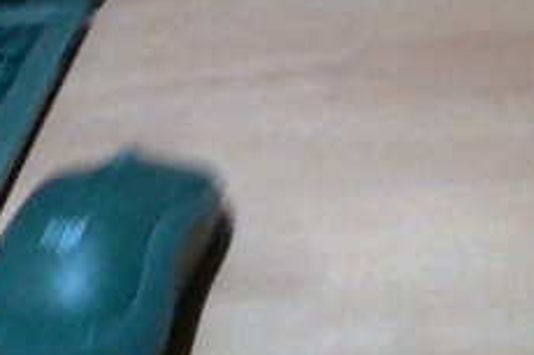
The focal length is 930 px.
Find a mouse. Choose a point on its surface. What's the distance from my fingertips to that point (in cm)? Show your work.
Where the fingertips would meet: at (303, 304), depth ≈ 10.0 cm
Mouse: at (98, 279), depth ≈ 24.5 cm
Forward = object depth - fingertip depth = 24.5 - 10.0 = 14.5 cm
Right of the fingertips ≈ -4.3 cm
Down from the fingertips ≈ 2.6 cm
Straight-line distance = √(forward² + right² + down²) = √(14.5² + (-4.3)² + 2.6²) = 15.3 cm
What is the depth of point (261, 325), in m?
0.267
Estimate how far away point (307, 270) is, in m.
0.283
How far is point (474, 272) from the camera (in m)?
0.271
